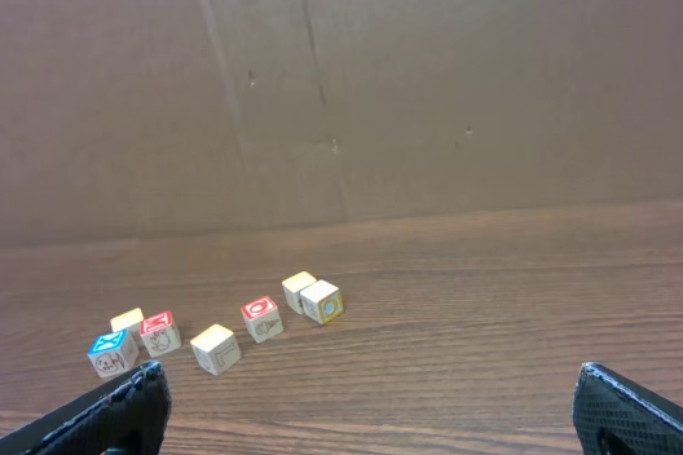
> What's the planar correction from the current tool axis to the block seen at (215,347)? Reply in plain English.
It's 139 millimeters left and 180 millimeters down.
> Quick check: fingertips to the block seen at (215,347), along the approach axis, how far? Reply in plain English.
226 millimeters ahead.
